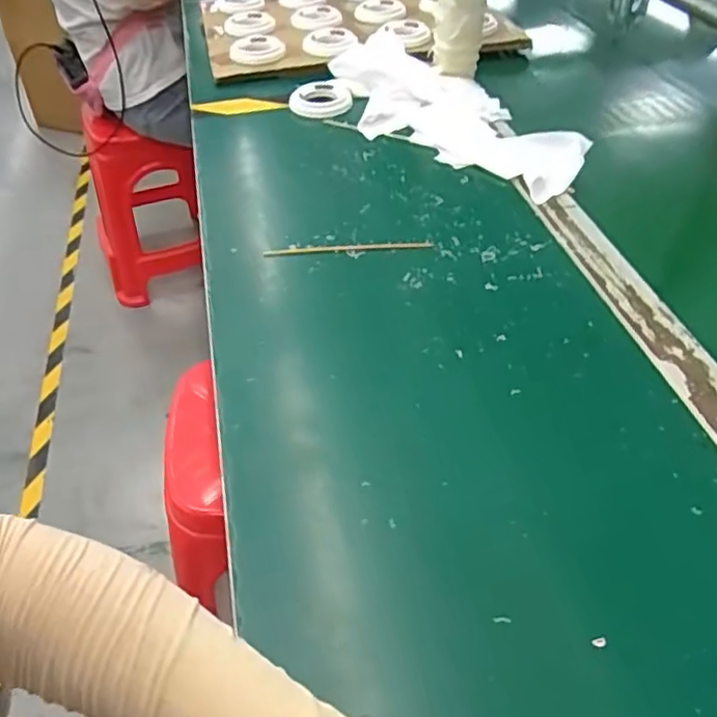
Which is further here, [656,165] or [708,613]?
[656,165]

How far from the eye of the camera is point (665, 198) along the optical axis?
3.559 feet

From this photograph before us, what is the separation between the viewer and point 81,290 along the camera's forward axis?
1790 mm

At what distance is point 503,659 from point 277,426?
7.56 inches

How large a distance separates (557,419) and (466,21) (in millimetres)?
567

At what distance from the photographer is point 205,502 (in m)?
0.730

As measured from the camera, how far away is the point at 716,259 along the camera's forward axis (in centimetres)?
112.3

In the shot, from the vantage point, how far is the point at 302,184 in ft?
2.148

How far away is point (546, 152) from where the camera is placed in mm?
651

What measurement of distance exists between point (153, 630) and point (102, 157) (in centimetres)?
147.7

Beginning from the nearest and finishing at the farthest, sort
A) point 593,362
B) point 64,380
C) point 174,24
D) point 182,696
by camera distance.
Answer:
point 182,696 → point 593,362 → point 174,24 → point 64,380

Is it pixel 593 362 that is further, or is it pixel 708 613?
pixel 593 362

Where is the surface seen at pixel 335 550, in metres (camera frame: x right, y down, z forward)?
(-0.013, 0.106, 0.346)

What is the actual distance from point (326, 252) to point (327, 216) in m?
0.057

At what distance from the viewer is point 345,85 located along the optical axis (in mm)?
812

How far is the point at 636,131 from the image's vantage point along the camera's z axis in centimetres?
100.7

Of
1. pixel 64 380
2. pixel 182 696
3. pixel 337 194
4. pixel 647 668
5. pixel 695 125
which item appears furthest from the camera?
pixel 64 380

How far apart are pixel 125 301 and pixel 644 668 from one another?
5.553 feet

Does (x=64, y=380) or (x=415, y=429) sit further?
(x=64, y=380)

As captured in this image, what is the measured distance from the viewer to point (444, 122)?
0.747 m

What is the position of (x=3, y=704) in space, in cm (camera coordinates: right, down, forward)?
(-58.5, 57.1, 97.9)

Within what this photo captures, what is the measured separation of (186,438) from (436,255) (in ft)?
1.369

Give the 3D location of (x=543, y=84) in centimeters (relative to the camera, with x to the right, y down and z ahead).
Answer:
(26.5, -39.5, 96.3)
